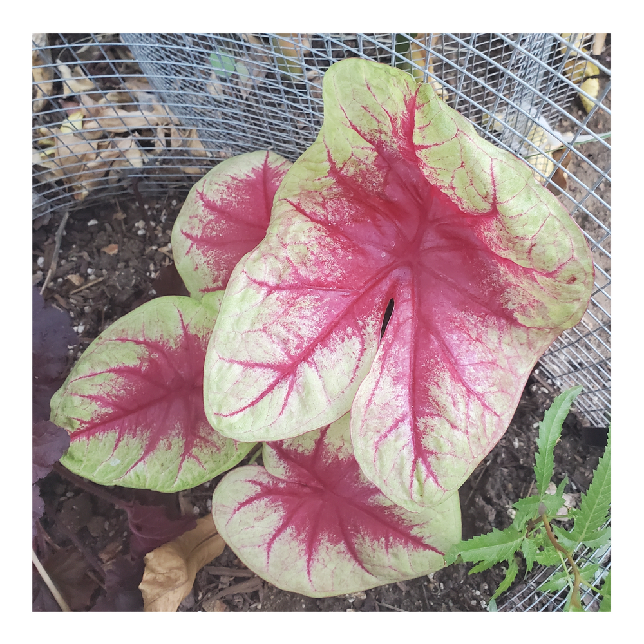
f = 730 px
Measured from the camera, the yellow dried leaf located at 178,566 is 20 inches away.
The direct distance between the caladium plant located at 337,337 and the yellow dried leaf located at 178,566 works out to 9 inches.
